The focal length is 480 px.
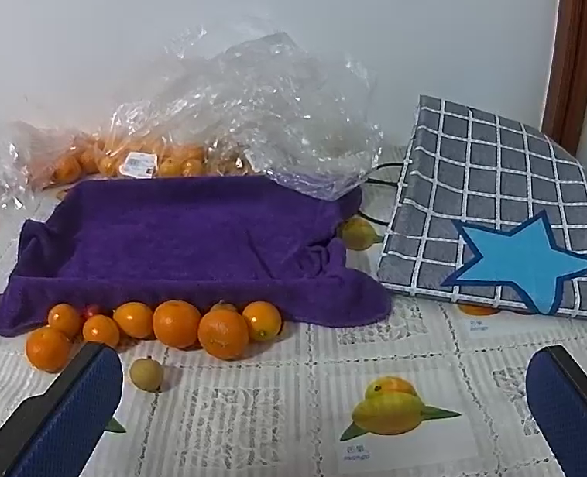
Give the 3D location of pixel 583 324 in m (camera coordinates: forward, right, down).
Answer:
(0.389, 0.272, 0.086)

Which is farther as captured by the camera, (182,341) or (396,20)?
(396,20)

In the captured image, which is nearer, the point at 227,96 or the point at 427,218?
the point at 427,218

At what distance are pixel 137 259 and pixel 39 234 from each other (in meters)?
0.117

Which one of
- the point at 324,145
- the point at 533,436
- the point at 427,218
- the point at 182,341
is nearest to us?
the point at 533,436

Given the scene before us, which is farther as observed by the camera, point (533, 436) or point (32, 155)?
point (32, 155)

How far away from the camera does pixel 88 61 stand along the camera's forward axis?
2.184 feet

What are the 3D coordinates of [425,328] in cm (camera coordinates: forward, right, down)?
(40.3, 11.4, 8.0)

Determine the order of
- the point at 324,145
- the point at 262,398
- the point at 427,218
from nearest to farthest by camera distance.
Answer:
the point at 262,398 → the point at 427,218 → the point at 324,145

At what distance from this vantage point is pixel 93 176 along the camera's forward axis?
681mm

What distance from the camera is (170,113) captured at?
67.3cm

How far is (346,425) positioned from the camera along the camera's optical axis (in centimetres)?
32.7

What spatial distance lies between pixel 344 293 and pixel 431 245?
0.124 meters

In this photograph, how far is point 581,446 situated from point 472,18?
0.690 meters

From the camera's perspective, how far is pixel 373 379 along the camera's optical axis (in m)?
0.365

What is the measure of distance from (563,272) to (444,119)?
0.272m

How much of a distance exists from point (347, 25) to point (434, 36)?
133mm

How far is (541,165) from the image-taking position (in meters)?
0.543

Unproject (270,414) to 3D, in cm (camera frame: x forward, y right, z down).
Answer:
(34.0, -1.8, 13.1)

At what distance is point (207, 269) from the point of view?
18.87 inches

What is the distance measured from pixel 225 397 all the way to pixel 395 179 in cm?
37.9

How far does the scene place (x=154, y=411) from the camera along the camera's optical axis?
34.3 cm

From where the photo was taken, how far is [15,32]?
2.065ft
